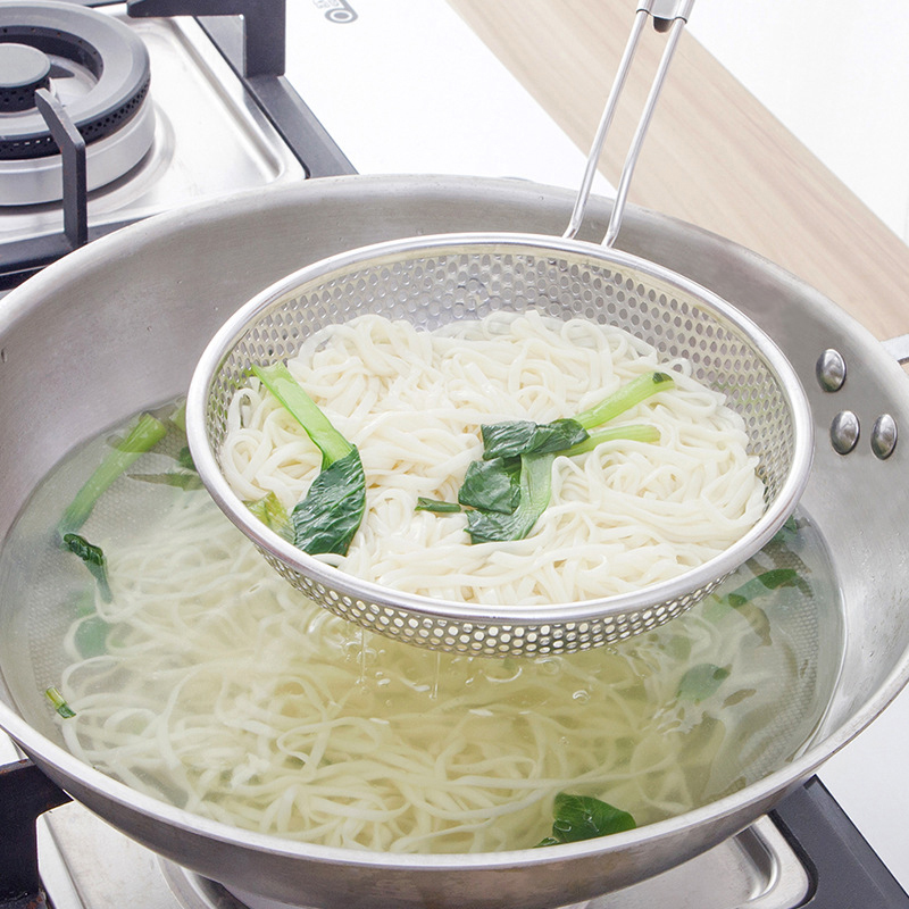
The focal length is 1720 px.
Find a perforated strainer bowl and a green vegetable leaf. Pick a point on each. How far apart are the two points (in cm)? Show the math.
Perforated strainer bowl: at (482, 293), depth ≈ 61.7 cm
Green vegetable leaf: at (334, 478), depth ≈ 55.1 cm
Difference across the image ≈ 8.2 cm
Depth difference = 61.7 − 55.1 = 6.6 cm
Straight-line distance = √(difference across the image² + depth difference²) = √(8.2² + 6.6²) = 10.5 cm
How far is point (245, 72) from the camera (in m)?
0.72
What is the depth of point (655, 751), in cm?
53.5
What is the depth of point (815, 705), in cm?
55.0
